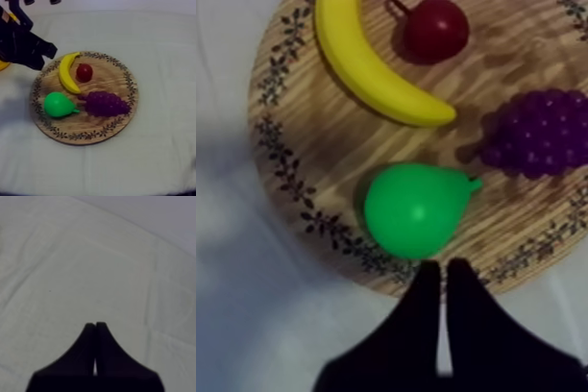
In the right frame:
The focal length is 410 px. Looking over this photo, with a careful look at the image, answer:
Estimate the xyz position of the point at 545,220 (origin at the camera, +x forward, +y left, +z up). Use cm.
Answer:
(33.2, -13.3, -2.1)

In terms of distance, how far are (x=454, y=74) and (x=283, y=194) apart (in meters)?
0.174

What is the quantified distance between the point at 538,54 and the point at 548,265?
0.621ft

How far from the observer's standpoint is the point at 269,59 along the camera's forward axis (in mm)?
310

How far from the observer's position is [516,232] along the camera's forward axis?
1.089 feet

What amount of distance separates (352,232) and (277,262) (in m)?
0.072

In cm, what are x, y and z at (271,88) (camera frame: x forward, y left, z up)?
(31.3, 10.0, 8.8)

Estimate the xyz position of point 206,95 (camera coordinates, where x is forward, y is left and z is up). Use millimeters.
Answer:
(319, 165, 87)

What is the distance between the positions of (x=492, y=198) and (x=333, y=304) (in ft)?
0.542

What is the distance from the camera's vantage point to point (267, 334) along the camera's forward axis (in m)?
0.340

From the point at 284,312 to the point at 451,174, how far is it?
0.189m

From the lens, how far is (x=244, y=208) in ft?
1.081

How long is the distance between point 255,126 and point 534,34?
256mm

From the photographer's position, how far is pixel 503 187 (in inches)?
13.21

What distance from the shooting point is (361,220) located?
1.086 ft

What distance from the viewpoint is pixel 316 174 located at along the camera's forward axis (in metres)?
0.325

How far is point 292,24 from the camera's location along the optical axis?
30.9 centimetres

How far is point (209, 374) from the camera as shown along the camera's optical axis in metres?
0.341
